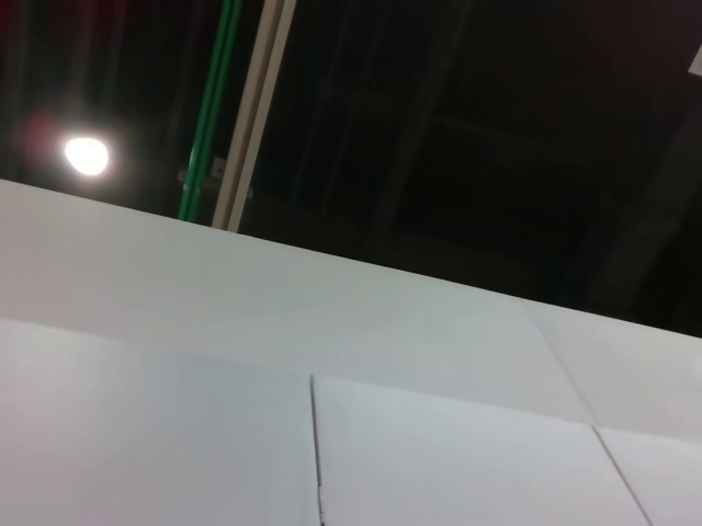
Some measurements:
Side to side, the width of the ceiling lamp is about 0.14 meters.
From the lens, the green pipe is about 2.23 meters away.
